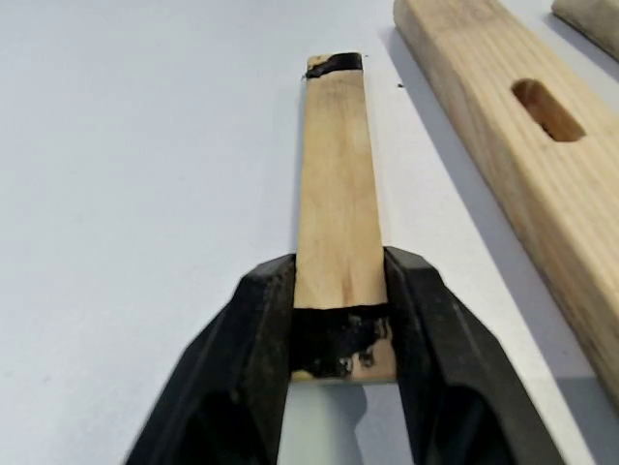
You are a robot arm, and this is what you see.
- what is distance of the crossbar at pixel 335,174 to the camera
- 11.3 cm
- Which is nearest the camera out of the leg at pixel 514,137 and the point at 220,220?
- the leg at pixel 514,137
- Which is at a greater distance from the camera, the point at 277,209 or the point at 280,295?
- the point at 277,209
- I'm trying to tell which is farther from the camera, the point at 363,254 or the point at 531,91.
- the point at 531,91
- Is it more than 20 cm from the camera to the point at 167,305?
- no
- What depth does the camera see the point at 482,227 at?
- 11.2 cm
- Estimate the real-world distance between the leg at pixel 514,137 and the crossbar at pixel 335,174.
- 6.4 cm
